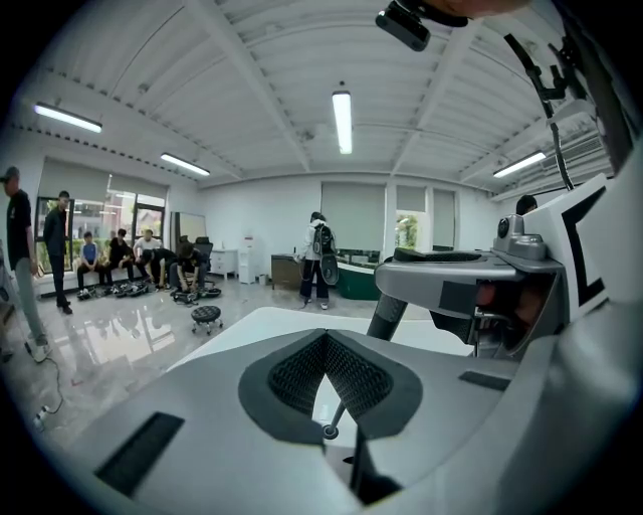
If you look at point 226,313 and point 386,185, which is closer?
point 226,313

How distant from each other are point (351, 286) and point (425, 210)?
8.635ft

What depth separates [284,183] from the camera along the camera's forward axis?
358.8 cm

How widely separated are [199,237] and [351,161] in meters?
3.883

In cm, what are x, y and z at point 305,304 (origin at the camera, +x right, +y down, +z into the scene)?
(-29.7, 82.5, 248.9)

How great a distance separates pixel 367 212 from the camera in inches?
137.35

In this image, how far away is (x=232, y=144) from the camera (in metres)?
2.296

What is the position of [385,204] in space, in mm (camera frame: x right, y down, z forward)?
(1488, -1228, 3405)

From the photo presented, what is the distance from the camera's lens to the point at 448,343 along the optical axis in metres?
0.653

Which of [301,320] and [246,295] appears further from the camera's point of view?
[246,295]

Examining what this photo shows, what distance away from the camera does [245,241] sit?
3.432m

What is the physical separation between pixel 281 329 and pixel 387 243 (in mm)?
3229

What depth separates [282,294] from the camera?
2.901 m

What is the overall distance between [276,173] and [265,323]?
362.7 cm

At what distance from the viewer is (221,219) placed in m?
3.851

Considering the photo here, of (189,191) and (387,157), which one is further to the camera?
(189,191)

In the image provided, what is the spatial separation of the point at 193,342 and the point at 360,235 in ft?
11.709

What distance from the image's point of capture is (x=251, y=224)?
3.761 m

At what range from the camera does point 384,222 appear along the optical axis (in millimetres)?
3455

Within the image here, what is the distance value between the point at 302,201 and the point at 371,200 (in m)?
1.660

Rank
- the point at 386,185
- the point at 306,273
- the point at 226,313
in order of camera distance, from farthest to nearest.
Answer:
the point at 386,185 → the point at 306,273 → the point at 226,313

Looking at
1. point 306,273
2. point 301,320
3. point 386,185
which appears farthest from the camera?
point 386,185

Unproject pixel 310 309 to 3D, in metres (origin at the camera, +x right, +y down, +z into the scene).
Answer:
(-0.199, 0.854, 2.325)
